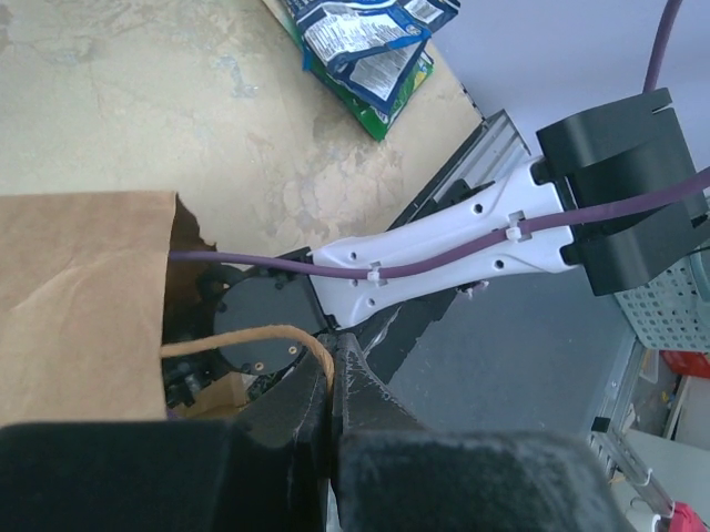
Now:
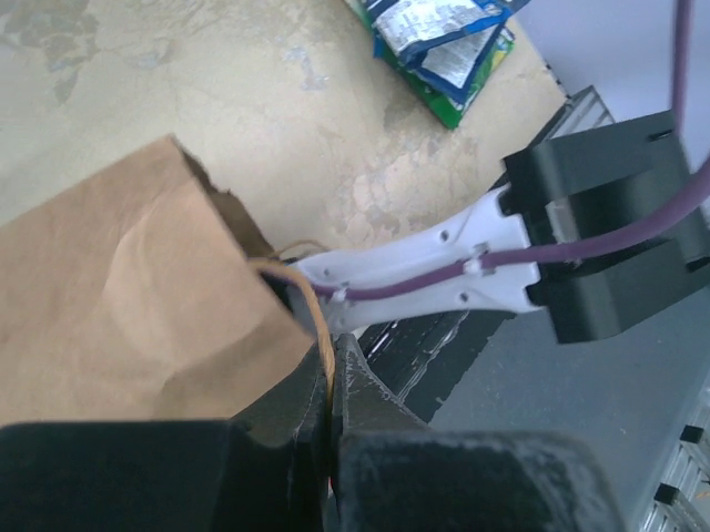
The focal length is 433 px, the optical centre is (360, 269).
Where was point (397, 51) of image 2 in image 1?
[326, 61]
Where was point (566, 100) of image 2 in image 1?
[481, 121]
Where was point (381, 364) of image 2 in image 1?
hidden
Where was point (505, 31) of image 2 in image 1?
[424, 55]
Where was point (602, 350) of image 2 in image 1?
[521, 349]
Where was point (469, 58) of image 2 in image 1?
[393, 75]
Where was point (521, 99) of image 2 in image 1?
[442, 117]
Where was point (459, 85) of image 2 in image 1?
[385, 98]
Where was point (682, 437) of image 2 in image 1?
[593, 427]
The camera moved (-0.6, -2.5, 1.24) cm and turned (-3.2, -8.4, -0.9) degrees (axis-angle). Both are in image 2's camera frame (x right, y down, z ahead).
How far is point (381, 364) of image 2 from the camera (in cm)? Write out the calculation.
In image 1: hidden, so can't triangulate
Estimated depth ≈ 49.1 cm
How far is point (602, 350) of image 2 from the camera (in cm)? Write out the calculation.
In image 1: (521, 349)
Lens distortion: small
Corrected for the turn = (521, 349) rotated by (3.2, 8.4, 0.9) degrees = (595, 332)
Disparity in y = 332 - 350 = -18 px
Pixels from centre = 332 - 269 = 63 px
Depth = (focal length · move down - pixels from centre · move ahead) / disparity = (433 · (-2.5) - 63 · 1.24) / (-18) = (-1082.5 - 78.12) / (-18) = -1160.62 / (-18) = 64.5 cm
